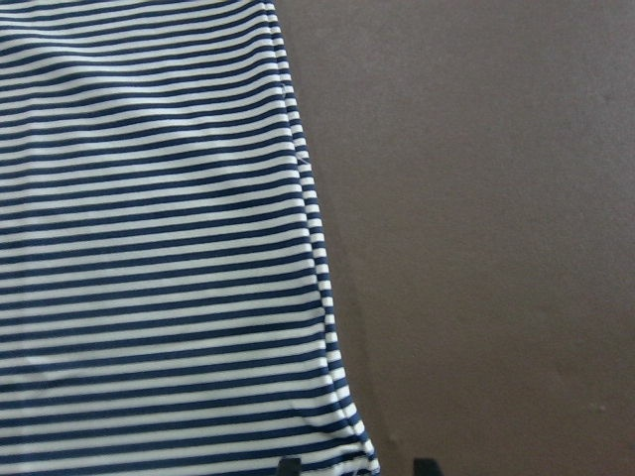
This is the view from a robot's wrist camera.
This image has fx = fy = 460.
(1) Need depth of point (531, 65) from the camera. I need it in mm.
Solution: 206 mm.
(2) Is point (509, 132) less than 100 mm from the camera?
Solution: No.
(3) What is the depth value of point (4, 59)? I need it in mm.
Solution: 213 mm.
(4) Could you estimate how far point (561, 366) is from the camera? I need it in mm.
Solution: 170 mm.
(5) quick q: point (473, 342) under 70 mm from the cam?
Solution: No.
